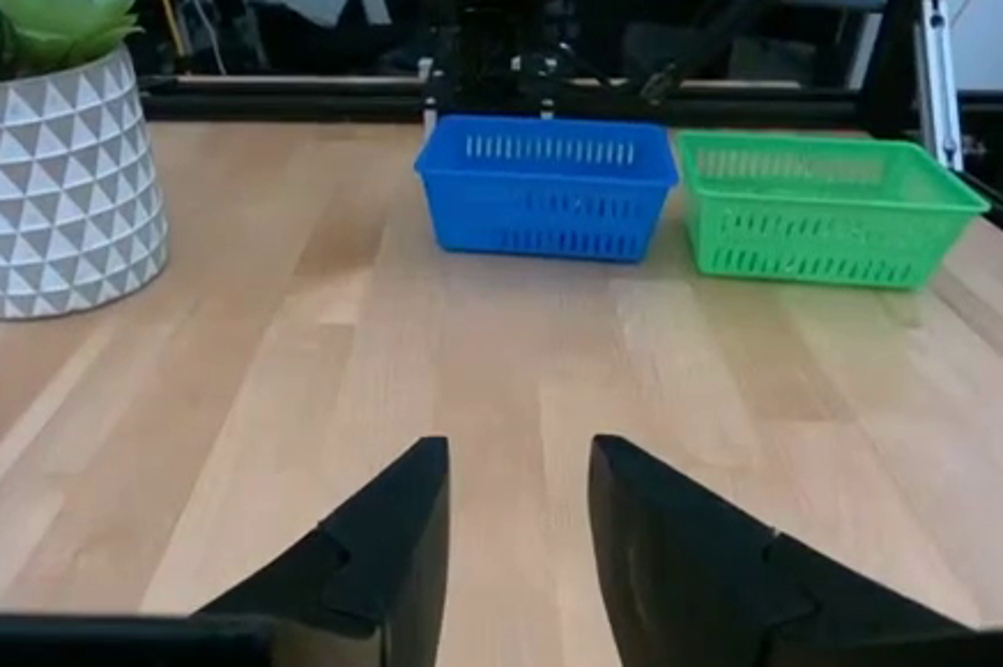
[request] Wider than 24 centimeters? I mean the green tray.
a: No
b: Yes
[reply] a
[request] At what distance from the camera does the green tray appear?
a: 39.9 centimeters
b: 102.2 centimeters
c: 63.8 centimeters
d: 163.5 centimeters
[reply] a
